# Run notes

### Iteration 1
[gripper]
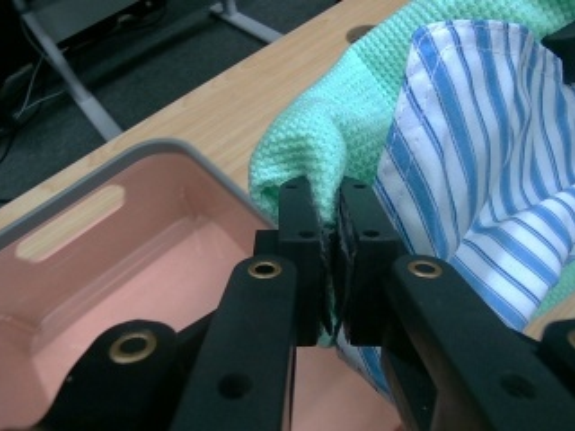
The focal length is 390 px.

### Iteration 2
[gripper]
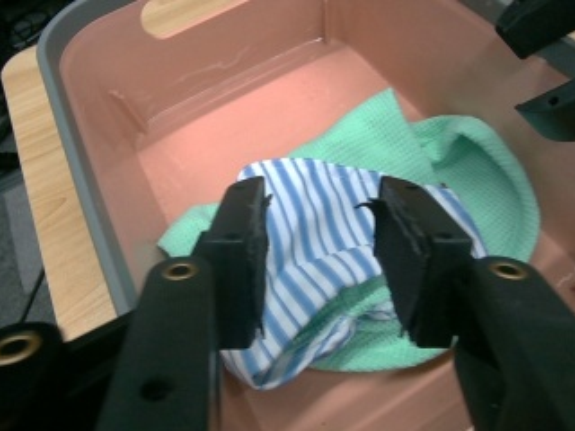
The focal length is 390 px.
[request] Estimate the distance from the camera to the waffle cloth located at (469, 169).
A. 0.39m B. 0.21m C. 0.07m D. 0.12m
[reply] B
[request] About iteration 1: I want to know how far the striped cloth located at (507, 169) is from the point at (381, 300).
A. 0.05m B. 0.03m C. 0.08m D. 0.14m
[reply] C
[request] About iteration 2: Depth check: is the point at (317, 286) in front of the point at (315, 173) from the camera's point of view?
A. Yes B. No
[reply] A
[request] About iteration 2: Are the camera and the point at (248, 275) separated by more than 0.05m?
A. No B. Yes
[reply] B
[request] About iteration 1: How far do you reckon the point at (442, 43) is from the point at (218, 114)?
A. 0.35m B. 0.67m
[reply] A
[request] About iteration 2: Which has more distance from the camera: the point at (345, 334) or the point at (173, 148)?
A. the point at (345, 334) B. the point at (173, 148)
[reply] B
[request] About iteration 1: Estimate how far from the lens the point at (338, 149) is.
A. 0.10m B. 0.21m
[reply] A
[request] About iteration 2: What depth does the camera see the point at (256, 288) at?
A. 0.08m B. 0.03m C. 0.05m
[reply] A
